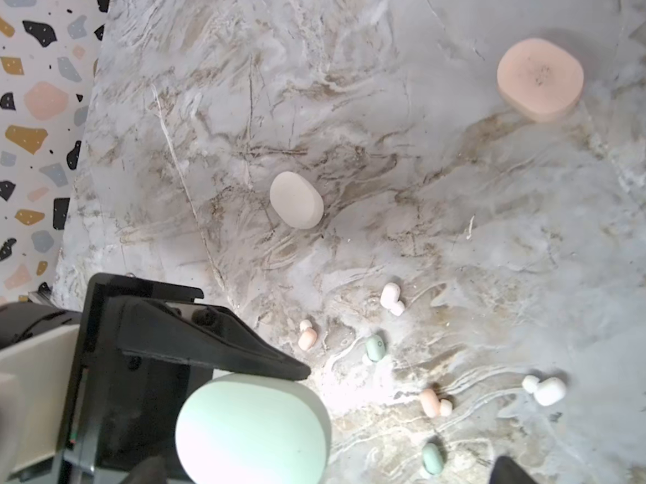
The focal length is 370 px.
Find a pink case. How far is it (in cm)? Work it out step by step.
Position in the image: (540, 77)
Edge pixels: (503, 54), (575, 103)
Span in pixels = sqrt((575 - 503)^2 + (103 - 54)^2) = 87 px
Actual span ≈ 6.1 cm
Depth = focal length * actual span / span in pixels = 370 * 6.1 / 87 = 25.9 cm
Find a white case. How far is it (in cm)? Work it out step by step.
Position in the image: (296, 198)
Edge pixels: (276, 176), (315, 225)
Span in pixels = sqrt((315 - 276)^2 + (225 - 176)^2) = 63 px
Actual span ≈ 6.3 cm
Depth = focal length * actual span / span in pixels = 370 * 6.3 / 63 = 37.0 cm
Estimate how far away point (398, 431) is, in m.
0.329
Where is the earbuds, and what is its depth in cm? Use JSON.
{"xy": [433, 401], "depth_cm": 30.5}
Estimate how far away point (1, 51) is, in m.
0.547
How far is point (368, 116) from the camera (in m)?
0.354
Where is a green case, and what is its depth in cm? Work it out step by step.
Position in the image: (252, 438)
Edge pixels: (175, 426), (329, 452)
Span in pixels = sqrt((329 - 175)^2 + (452 - 426)^2) = 156 px
Actual span ≈ 6.1 cm
Depth = focal length * actual span / span in pixels = 370 * 6.1 / 156 = 14.5 cm
